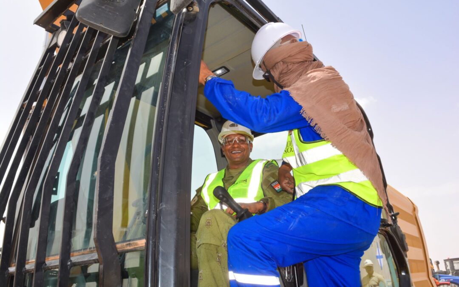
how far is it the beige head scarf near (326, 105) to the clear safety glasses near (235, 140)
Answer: 1.18 m.
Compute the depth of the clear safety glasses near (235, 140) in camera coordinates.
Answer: 3.18 m.
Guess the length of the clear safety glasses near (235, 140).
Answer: 0.16 m.
